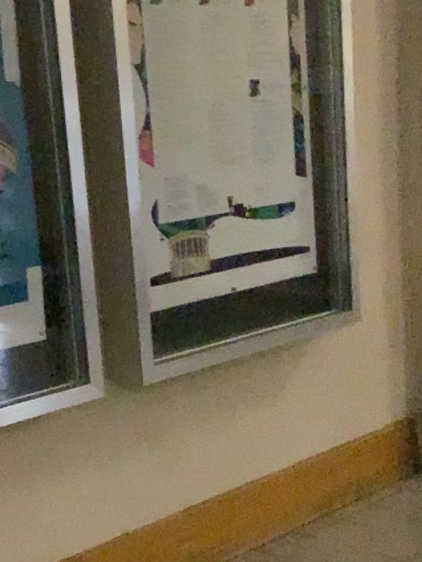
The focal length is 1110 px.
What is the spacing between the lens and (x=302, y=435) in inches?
160

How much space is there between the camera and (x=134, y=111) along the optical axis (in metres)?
3.28

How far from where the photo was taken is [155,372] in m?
3.33

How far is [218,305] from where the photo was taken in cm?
359

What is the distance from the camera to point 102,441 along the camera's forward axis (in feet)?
11.1

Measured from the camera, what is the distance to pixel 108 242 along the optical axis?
3184 millimetres

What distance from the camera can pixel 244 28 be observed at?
3.63 meters

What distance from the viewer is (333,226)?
13.1 feet

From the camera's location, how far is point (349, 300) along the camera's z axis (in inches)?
161
